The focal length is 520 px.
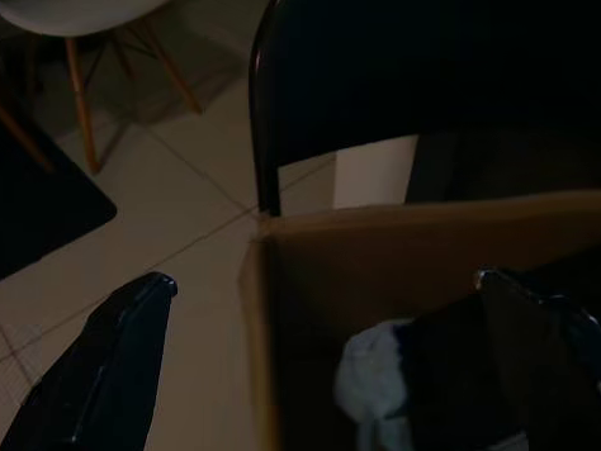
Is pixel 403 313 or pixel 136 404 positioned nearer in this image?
pixel 136 404

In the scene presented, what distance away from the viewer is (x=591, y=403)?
0.07 meters

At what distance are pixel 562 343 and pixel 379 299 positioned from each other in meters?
0.38

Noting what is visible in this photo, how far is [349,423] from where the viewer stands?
42.8 centimetres

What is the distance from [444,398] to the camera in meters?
0.39

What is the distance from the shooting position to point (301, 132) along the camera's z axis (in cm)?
46.0

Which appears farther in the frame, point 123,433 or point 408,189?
point 408,189

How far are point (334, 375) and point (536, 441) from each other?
1.319 ft

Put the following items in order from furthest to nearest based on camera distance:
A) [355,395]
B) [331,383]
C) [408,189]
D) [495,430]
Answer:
[408,189] > [331,383] > [355,395] > [495,430]

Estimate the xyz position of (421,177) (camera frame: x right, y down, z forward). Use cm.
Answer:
(18.4, -7.3, 80.2)

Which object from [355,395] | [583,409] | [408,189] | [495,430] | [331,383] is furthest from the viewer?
[408,189]

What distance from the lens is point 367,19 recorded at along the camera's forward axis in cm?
44.2

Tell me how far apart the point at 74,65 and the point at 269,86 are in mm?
928

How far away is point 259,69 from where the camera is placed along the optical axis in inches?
17.32

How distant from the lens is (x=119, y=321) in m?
0.08

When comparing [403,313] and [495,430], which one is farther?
[403,313]

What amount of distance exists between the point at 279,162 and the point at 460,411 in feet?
0.81

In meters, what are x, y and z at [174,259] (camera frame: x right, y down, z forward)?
(-0.269, 0.072, 1.117)

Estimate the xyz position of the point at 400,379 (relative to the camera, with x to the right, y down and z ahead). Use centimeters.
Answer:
(8.0, 12.3, 42.2)

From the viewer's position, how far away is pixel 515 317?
0.10 metres

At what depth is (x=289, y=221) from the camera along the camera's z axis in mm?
389

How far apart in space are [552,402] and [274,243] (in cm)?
31.4

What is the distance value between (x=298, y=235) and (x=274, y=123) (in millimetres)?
118
